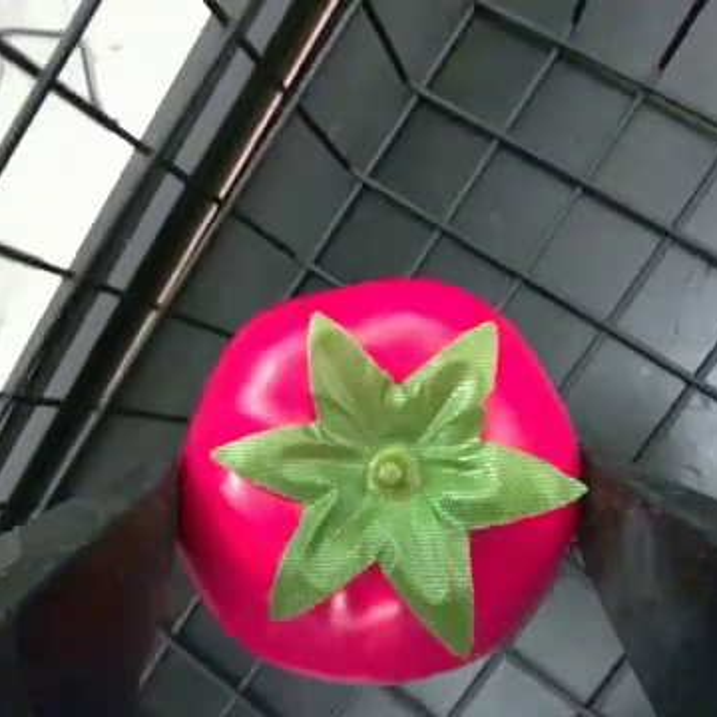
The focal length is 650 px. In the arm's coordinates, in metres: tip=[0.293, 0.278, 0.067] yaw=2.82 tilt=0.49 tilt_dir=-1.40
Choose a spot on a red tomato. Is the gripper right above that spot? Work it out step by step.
Red tomato: pixel (357, 638)
Where the gripper would land: (379, 477)
Offset right in the image ~ 0.000 m
Offset up in the image ~ -0.021 m
Image right, in the arm's axes = (cos(yaw), sin(yaw)) = (cos(2.82), sin(2.82)) = (-0.949, 0.316)
Image up, in the arm's axes = (-sin(yaw), cos(yaw)) = (-0.316, -0.949)
Move = offset right * image right + offset up * image up = 0.000 * (-0.949, 0.316) + (-0.021) * (-0.316, -0.949) = (0.007, 0.020) m
Goal = tip + move = (0.293, 0.278) + (0.007, 0.020) = (0.300, 0.298) m
Distance to move = sqrt(0.007**2 + 0.020**2) = 0.021 m
Lined up (within 0.02 m)? 0.021 >= 0.02, so no
